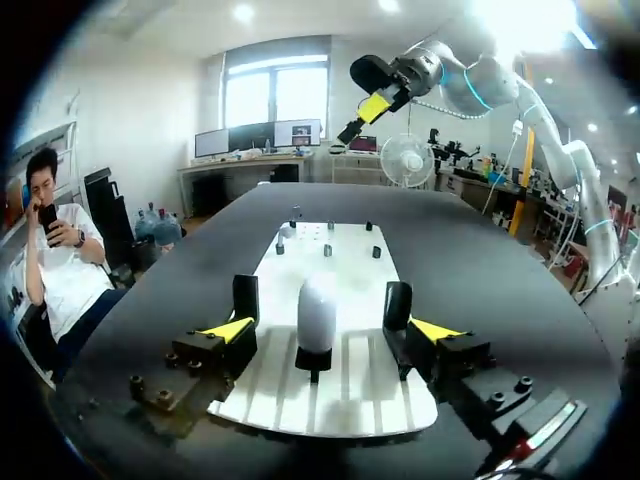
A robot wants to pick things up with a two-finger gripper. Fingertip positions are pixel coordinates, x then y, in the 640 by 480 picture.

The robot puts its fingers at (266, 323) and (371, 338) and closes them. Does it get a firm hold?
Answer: Yes

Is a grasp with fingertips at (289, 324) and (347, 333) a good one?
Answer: Yes

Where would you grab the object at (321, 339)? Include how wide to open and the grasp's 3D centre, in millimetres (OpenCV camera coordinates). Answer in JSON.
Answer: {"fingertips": [[280, 329], [354, 340]], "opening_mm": 45, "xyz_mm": [-8, 54, 116]}

